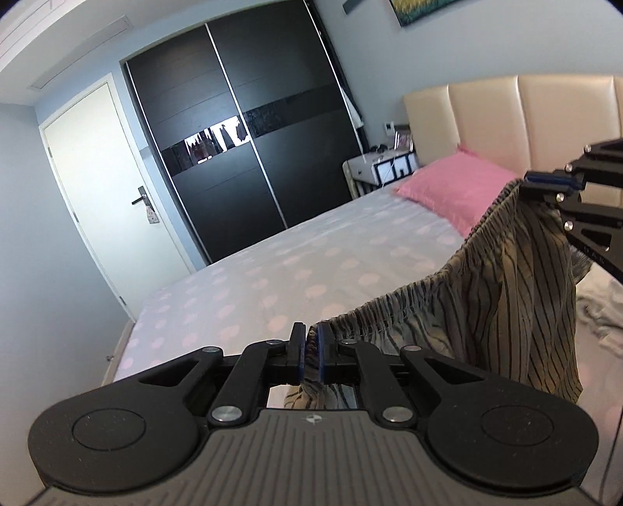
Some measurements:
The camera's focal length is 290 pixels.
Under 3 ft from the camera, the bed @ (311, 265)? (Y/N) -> N
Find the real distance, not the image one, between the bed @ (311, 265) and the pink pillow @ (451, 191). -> 2.1 ft
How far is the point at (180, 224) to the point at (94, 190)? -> 2.9 ft
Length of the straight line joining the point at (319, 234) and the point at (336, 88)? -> 5.6 ft
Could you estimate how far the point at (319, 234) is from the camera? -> 4.6 ft
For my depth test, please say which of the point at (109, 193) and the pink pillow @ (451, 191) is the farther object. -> the point at (109, 193)
